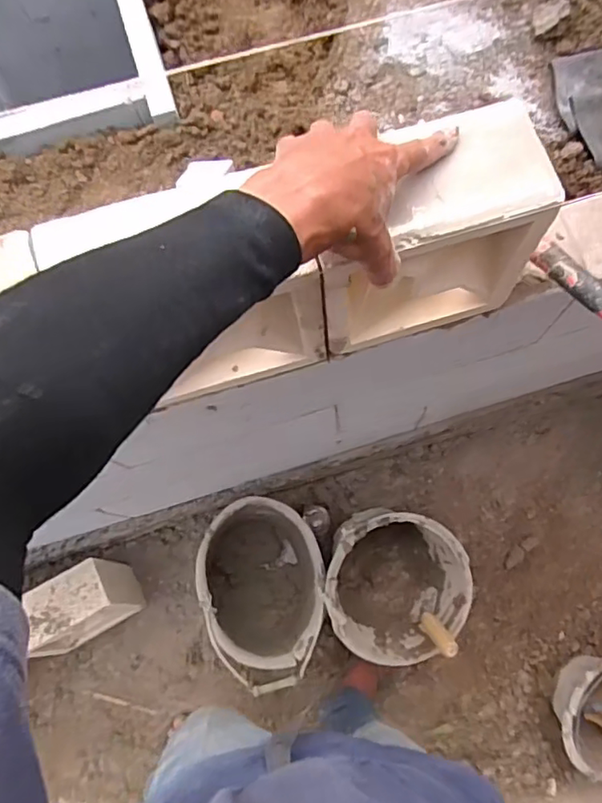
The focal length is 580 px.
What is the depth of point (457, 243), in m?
0.493
